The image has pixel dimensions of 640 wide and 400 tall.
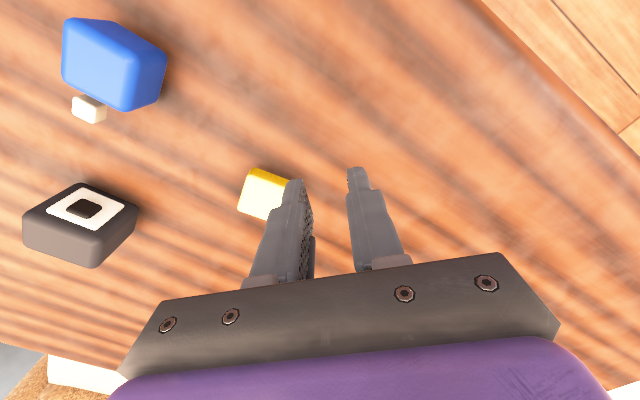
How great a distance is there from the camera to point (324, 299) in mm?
62

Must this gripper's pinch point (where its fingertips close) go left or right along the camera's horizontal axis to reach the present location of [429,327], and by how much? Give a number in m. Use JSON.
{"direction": "right", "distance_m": 0.017}

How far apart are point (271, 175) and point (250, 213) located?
4.9 cm

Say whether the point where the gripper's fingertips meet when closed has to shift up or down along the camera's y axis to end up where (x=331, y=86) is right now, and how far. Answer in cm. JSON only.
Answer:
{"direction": "up", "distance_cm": 10.0}

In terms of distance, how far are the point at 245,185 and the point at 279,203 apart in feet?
0.13

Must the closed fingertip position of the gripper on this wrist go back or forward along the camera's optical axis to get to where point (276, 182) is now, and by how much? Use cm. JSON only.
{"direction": "forward", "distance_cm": 11.0}

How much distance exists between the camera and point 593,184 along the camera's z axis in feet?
0.92

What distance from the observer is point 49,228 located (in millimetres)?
236

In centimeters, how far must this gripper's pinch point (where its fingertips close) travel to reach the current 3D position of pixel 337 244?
19.1

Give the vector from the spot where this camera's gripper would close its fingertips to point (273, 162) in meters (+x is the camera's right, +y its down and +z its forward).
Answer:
(-0.056, -0.036, 0.118)

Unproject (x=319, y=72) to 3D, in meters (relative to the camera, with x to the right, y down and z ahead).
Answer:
(0.000, -0.114, 0.224)

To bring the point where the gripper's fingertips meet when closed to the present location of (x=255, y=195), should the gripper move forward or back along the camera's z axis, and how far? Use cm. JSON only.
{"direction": "forward", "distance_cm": 11.2}

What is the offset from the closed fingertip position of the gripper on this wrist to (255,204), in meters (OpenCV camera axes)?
(-0.075, 0.009, 0.118)

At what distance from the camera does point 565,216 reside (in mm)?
303

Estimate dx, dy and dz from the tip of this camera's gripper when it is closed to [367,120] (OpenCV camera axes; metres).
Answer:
(0.041, -0.074, 0.093)

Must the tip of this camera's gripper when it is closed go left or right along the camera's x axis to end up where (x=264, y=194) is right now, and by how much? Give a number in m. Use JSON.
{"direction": "left", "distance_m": 0.064}

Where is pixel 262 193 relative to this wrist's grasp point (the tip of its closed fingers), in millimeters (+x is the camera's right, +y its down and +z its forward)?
(-66, -3, 110)

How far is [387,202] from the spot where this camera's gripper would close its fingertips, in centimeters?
16.1

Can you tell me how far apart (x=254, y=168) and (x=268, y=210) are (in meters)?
0.05

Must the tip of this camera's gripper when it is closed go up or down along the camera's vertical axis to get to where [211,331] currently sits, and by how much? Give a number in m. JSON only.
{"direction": "down", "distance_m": 0.036}
